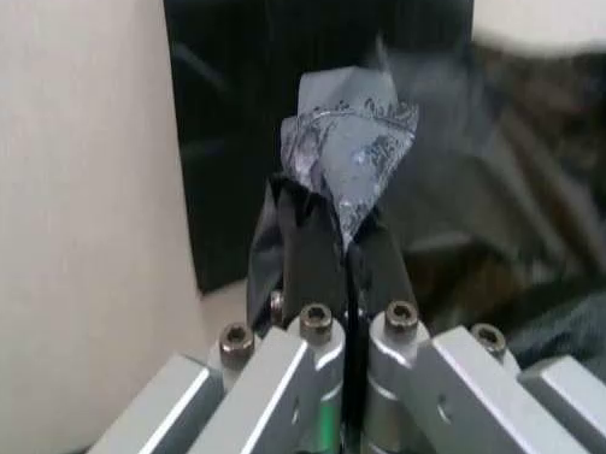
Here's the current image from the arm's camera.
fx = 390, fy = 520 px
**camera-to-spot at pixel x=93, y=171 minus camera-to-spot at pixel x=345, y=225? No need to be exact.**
23 centimetres

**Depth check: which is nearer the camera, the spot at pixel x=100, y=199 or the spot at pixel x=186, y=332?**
the spot at pixel x=100, y=199

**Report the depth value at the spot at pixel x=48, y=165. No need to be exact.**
33 centimetres

